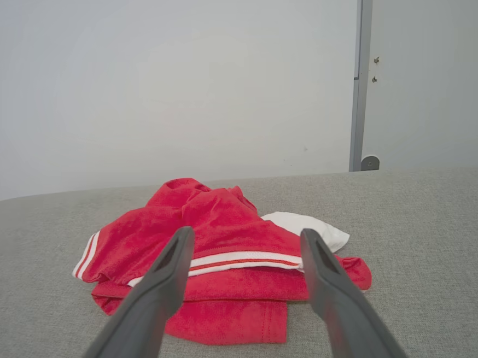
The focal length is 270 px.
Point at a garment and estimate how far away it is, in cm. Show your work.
Position in the image: (245, 275)
Edges: (173, 334), (221, 188)
Size in pixels = √((221 − 173)² + (334 − 188)²) = 154 px
Real size ≈ 14.2 cm
Depth = focal length × real size ÷ size in pixels = 270 × 14.2 ÷ 154 = 24.9 cm
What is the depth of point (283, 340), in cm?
20.8
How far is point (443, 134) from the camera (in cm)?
65.1
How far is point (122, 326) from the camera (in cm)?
7.0
